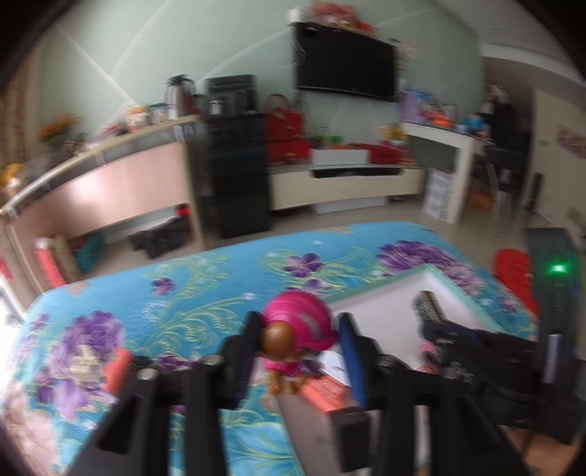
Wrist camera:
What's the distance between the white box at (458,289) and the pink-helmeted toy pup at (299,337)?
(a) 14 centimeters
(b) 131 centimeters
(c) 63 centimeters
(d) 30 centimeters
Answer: (d)
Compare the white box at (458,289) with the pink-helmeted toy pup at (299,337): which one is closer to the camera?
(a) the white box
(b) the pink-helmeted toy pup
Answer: (b)
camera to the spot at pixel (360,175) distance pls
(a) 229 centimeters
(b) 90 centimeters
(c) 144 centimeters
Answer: (c)
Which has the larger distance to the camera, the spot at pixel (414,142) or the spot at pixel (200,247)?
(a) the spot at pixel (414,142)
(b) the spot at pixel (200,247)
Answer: (a)
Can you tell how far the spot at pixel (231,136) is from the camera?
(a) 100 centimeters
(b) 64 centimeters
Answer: (a)
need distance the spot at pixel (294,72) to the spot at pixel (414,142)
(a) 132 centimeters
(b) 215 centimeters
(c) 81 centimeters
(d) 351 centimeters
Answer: (a)
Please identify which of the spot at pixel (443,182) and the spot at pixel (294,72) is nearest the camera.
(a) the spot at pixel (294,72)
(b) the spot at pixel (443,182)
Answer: (a)
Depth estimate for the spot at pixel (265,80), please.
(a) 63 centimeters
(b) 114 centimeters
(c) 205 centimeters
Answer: (b)
